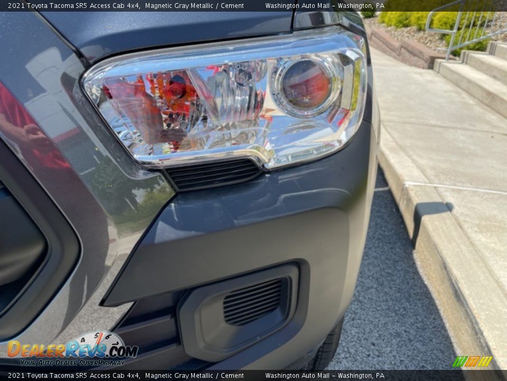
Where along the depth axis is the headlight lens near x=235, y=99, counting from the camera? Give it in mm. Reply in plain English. Roughly 1169 millimeters.
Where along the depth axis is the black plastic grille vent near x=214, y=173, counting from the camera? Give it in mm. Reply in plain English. Roughly 1195 millimeters.
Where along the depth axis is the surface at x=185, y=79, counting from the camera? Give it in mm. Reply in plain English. Roughly 1138 millimeters.
